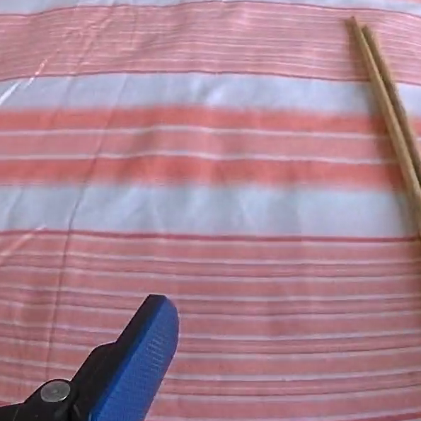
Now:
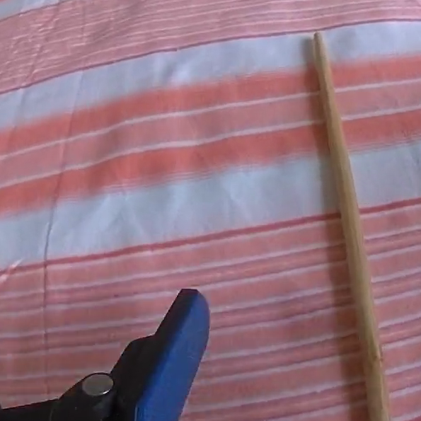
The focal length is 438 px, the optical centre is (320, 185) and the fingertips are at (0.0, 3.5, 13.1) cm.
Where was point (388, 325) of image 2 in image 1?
[356, 337]
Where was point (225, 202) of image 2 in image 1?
[236, 212]
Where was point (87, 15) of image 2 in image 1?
[138, 24]
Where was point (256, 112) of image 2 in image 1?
[274, 142]
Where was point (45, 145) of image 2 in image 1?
[84, 131]
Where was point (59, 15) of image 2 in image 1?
[112, 18]
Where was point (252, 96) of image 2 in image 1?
[273, 128]
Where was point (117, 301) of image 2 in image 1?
[128, 275]
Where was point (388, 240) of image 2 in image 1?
[368, 267]
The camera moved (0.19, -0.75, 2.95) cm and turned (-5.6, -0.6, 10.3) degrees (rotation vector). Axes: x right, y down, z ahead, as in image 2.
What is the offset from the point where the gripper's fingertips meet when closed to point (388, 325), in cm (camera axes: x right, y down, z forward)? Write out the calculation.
In image 1: (356, 337)
Lens distortion: small
Corrected for the turn = (356, 337) rotated by (5.6, 0.6, -10.3) degrees = (382, 282)
Parallax in y = 282 - 325 = -43 px
Pixels from centre = 282 - 185 = 97 px
Depth = (focal length · move down - pixels from centre · move ahead) / parallax = (438 · (-0.75) - 97 · 2.95) / (-43) = (-328.5 - 286.15) / (-43) = -614.65 / (-43) = 14.3 cm
Right of the camera ≈ 2.3 cm
Down from the camera ≈ 4.8 cm
From the fingertips = (right, down, depth) - fingertips = (2.3, 4.8, 14.3) - (0.0, 3.5, 13.1) = (2.3, 1.3, 1.2) cm
Between the fingers? maybe
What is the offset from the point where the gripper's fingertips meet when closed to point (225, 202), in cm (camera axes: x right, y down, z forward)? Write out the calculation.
In image 1: (236, 212)
Lens distortion: small
Corrected for the turn = (236, 212) rotated by (5.6, 0.6, -10.3) degrees = (243, 183)
Parallax in y = 183 - 202 = -19 px
Pixels from centre = 183 - 185 = -2 px
Depth = (focal length · move down - pixels from centre · move ahead) / parallax = (438 · (-0.75) - (-2) · 2.95) / (-19) = (-328.5 - (-5.9)) / (-19) = -322.6 / (-19) = 17.0 cm
Right of the camera = (x - centre x) · depth / focal length = (225 - 320) · 17.0 / 438 = -3.7 cm
Down from the camera = (y - centre y) · depth / focal length = (202 - 185) · 17.0 / 438 = 0.7 cm
From the fingertips = (right, down, depth) - fingertips = (-3.7, 0.7, 17.0) - (0.0, 3.5, 13.1) = (-3.7, -2.8, 3.9) cm
Between the fingers? no
